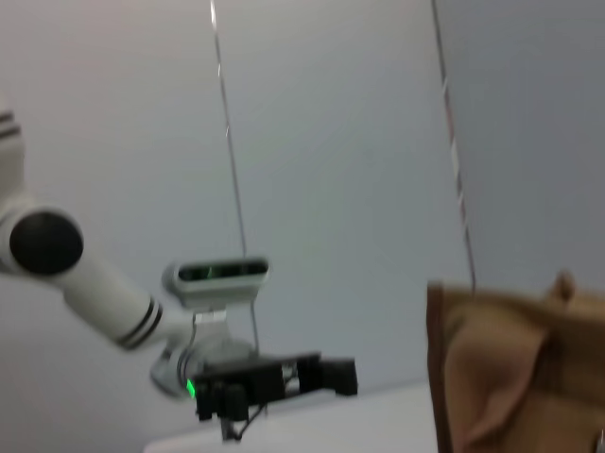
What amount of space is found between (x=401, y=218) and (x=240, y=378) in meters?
0.55

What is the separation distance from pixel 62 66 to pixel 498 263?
0.75 metres

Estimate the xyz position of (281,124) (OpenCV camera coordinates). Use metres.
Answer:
(-0.045, -0.169, 0.931)

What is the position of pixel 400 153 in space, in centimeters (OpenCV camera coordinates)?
(15.8, -12.9, 99.1)

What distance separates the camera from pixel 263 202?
92.4 cm

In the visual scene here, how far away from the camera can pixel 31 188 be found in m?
0.83

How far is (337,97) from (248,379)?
57.6 centimetres

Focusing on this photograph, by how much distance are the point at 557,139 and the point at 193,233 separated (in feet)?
1.84

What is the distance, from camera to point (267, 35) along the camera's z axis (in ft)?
3.04

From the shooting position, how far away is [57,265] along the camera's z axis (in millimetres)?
500

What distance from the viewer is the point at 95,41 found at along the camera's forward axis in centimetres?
85.5

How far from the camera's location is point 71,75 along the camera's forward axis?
84.5 cm

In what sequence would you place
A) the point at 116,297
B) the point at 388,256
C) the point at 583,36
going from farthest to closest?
the point at 388,256 > the point at 583,36 > the point at 116,297

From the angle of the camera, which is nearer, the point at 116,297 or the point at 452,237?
the point at 116,297

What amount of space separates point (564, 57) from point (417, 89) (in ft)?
0.84

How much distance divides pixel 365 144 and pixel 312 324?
316 mm

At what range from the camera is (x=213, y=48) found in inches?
35.54

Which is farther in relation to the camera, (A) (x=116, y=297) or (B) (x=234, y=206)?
(B) (x=234, y=206)

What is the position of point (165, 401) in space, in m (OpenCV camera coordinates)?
(-0.216, 0.264, 0.873)

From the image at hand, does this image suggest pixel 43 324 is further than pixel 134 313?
Yes

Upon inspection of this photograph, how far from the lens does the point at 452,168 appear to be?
1021mm

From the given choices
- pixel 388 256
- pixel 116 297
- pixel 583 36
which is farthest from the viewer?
pixel 388 256

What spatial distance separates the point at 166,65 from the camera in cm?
88.3
